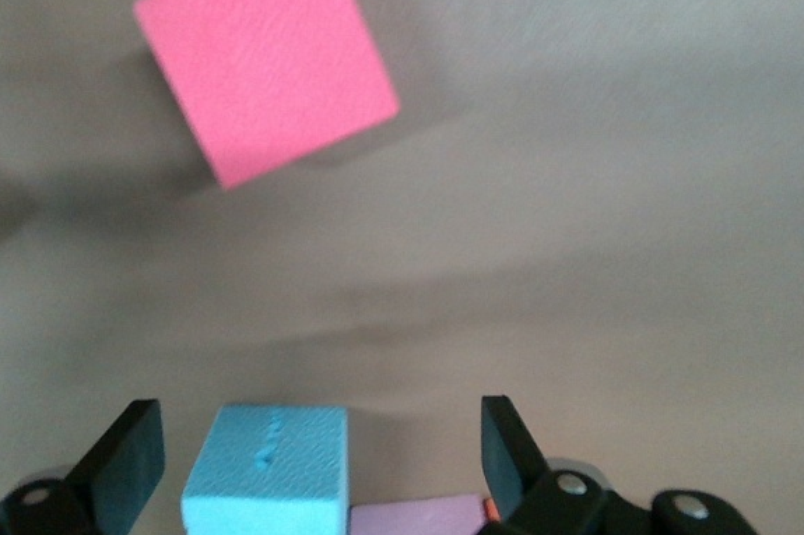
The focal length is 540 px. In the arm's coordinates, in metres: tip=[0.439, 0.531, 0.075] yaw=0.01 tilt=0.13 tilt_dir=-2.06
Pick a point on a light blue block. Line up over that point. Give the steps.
Light blue block: at (267, 479)
Going straight down, the gripper lands at: (344, 303)
Error right in the image: about -0.027 m
Error up in the image: about -0.051 m
Image right, in the arm's axes = (cos(yaw), sin(yaw)) = (cos(0.01), sin(0.01)) = (1.000, 0.010)
Image up, in the arm's axes = (-sin(yaw), cos(yaw)) = (-0.010, 1.000)
Move = error right * image right + error up * image up = -0.027 * (1.000, 0.010) + (-0.051) * (-0.010, 1.000) = (-0.026, -0.051) m
Target = tip + move = (0.439, 0.531) + (-0.026, -0.051) = (0.413, 0.480) m
Distance to move = sqrt((-0.026)^2 + (-0.051)^2) = 0.057 m
Already lined up (within 0.02 m)? 0.057 >= 0.02, so no
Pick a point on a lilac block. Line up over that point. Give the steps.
Lilac block: at (442, 520)
Going straight down, the gripper lands at: (344, 303)
Error right in the image: about 0.045 m
Error up in the image: about -0.103 m
Image right, in the arm's axes = (cos(yaw), sin(yaw)) = (cos(0.01), sin(0.01)) = (1.000, 0.010)
Image up, in the arm's axes = (-sin(yaw), cos(yaw)) = (-0.010, 1.000)
Move = error right * image right + error up * image up = 0.045 * (1.000, 0.010) + (-0.103) * (-0.010, 1.000) = (0.046, -0.103) m
Target = tip + move = (0.439, 0.531) + (0.046, -0.103) = (0.485, 0.428) m
Distance to move = sqrt(0.046^2 + (-0.103)^2) = 0.113 m
Already lined up (within 0.02 m)? 0.113 >= 0.02, so no
